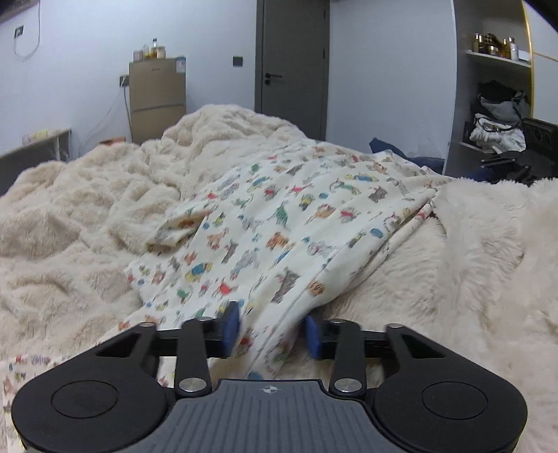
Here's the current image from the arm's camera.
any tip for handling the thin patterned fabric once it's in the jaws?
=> Lift slowly, avoid snagging it
Work out how far the door located at (291, 59) is from the camera's viewpoint.
=> About 193.2 centimeters.
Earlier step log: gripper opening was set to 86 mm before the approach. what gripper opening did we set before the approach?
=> The gripper opening was set to 86 mm.
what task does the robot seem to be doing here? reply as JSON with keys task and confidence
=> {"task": "picking up or handling fabric from a pile", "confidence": "medium"}
How far off is the printed garment located at (279, 222) from whoever took this picture?
=> 20.3 centimeters.
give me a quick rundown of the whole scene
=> A two-fingered black gripper is at a light cloth with a small colorful print, which is spread over fluffy cream material. Behind it is a room with pale walls, a grey door and a boxy beige cabinet with small items on top. Shelves on the right hold folded dark and light fabrics.
